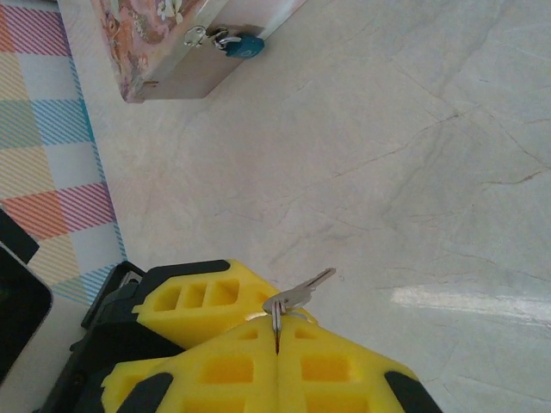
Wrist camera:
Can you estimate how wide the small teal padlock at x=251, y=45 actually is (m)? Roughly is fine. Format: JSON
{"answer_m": 0.02}

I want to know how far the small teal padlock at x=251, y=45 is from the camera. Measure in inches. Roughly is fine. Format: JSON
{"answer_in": 11}

